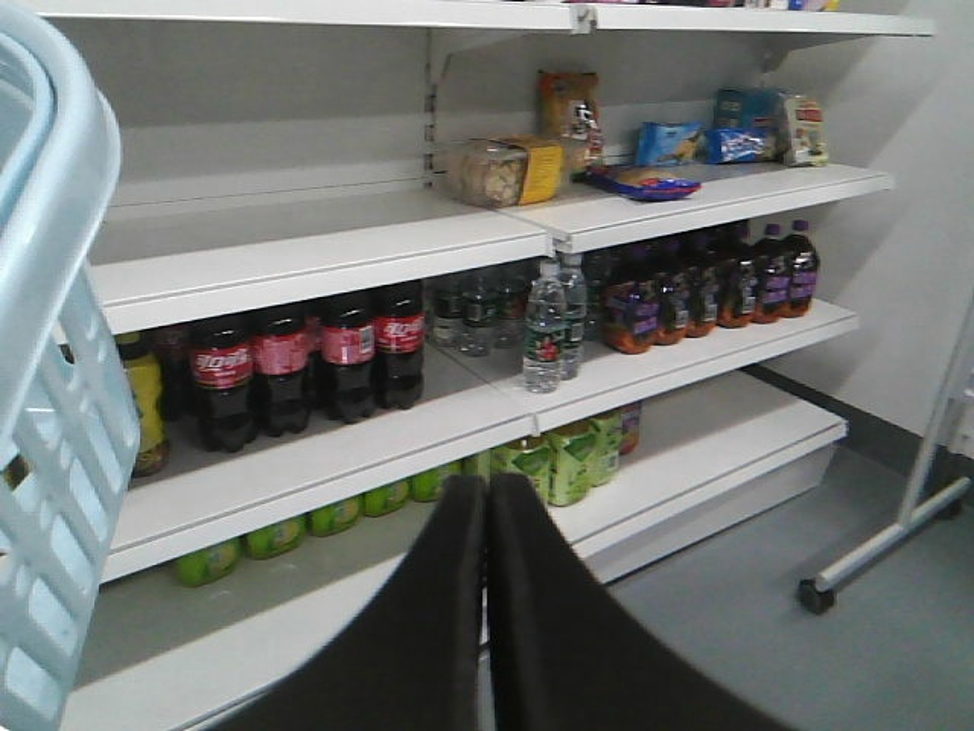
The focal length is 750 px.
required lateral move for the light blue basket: left
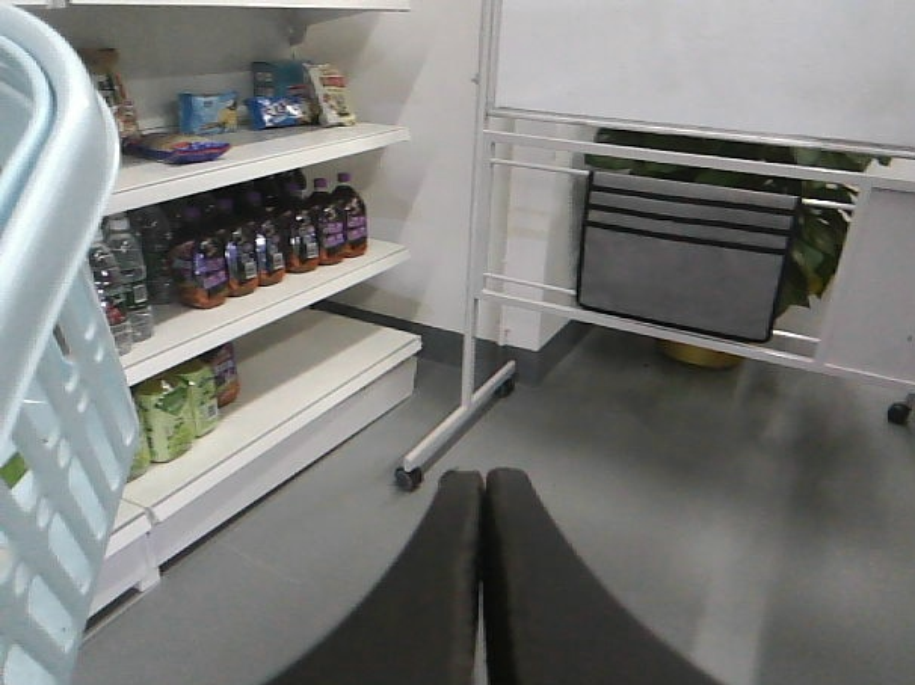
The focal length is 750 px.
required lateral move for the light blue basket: left
